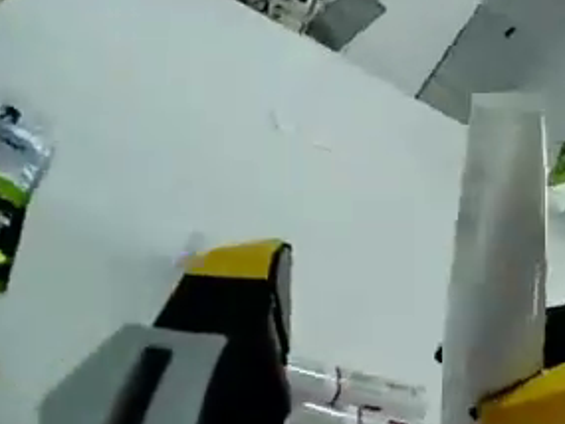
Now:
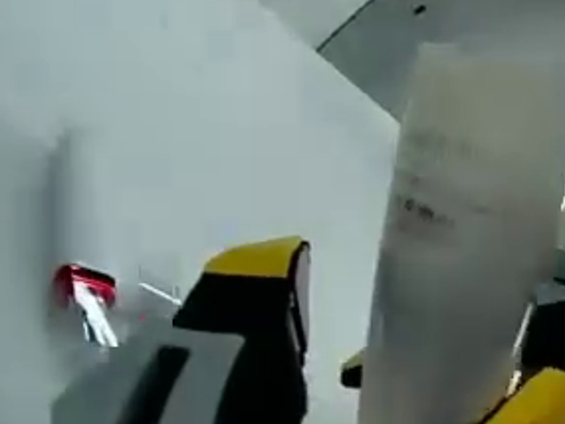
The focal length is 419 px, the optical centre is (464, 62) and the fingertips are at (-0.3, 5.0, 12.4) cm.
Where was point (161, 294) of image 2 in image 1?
[303, 371]
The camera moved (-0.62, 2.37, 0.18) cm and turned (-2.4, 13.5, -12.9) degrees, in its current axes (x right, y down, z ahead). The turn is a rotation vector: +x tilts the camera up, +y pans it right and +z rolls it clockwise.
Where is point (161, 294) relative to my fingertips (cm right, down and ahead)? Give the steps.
Match in image 1: (303, 371)
Lens distortion: too large to triangulate
Depth by eye ≈ 17.7 cm
Right of the camera ≈ -18.7 cm
Down from the camera ≈ 14.3 cm
Offset = (right, down, depth) - fingertips = (-18.7, 14.3, 17.7) - (-0.3, 5.0, 12.4) = (-18.4, 9.3, 5.3) cm
Between the fingers? no
